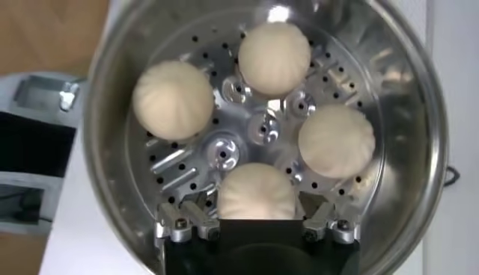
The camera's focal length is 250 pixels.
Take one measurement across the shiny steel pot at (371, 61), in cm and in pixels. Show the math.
Actual span ≈ 27.9 cm
Edge pixels: (84, 137), (447, 137)
Span in pixels = 447 - 84 = 363 px
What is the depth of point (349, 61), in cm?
28.2
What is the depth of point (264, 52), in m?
0.233
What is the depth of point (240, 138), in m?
0.262
